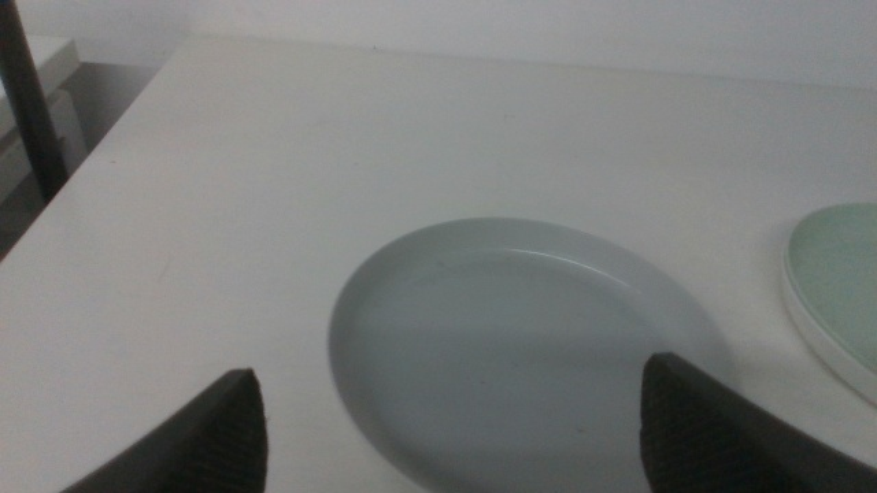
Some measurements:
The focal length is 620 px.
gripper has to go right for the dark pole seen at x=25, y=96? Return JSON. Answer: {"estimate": false}
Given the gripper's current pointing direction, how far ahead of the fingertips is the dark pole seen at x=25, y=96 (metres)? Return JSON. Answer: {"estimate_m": 0.281}
